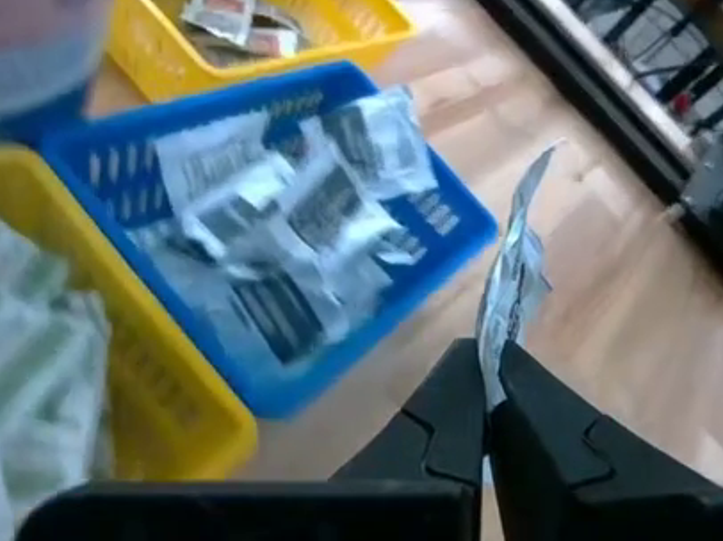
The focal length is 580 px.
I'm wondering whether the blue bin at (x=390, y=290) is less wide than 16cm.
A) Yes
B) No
A) Yes
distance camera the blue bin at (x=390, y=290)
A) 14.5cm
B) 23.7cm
B) 23.7cm
